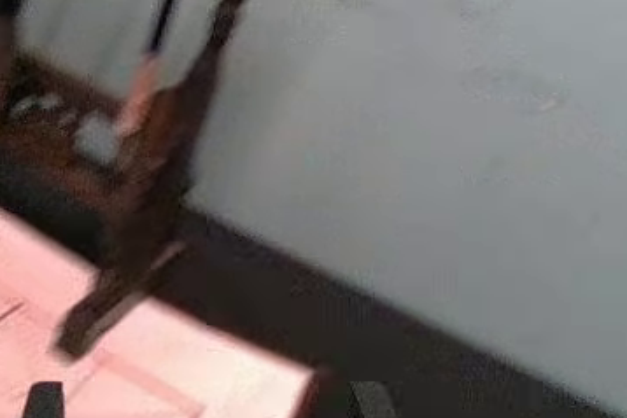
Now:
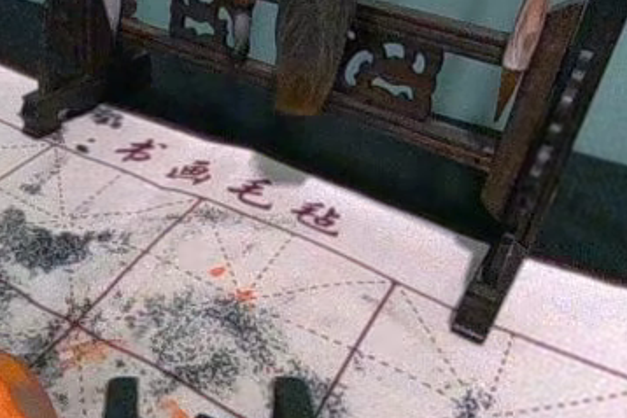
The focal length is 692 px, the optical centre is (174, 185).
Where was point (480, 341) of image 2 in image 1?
[74, 360]
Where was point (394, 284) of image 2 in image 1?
[18, 302]
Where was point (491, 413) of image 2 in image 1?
out of view
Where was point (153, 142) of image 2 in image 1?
out of view
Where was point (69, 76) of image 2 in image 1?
out of view
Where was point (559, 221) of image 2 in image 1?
[186, 274]
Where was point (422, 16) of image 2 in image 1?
[71, 77]
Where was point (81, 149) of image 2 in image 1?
out of view
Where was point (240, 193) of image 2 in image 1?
out of view
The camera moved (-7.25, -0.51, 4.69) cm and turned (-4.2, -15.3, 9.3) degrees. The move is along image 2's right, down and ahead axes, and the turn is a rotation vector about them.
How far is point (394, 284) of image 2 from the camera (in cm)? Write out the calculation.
Match in image 1: (18, 302)
Lens distortion: small
With the camera's turn undone = (18, 302) rotated by (4.2, 15.3, -9.3) degrees = (221, 257)
Shift in x = 221 - 394 = -173 px
Pixels from centre = 221 - 174 = 47 px
Depth = (focal length * move right - pixels from centre * move ahead) / shift = (692 * (-7.25) - 47 * 4.69) / (-173) = (-5017 - 220.43) / (-173) = -5237.43 / (-173) = 30.3 cm
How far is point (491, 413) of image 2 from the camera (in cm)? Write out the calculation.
Match in image 1: out of view, so can't triangulate
Depth ≈ 24.7 cm
